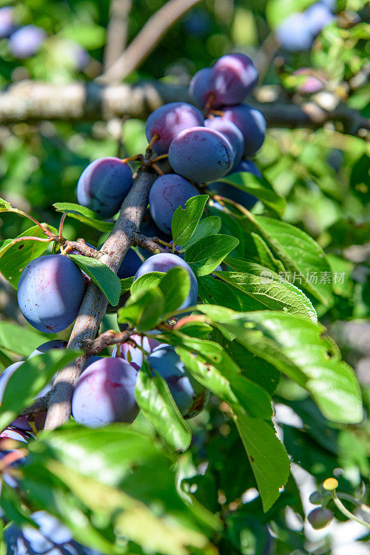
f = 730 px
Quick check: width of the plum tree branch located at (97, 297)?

1.2 cm, roughly.

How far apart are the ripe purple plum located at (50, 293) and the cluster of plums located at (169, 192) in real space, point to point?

Estimated: 9.6 cm.

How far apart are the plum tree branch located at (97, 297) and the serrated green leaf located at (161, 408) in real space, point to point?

Looks like 7.0 cm.

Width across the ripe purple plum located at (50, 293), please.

I'd say 3.3 cm.

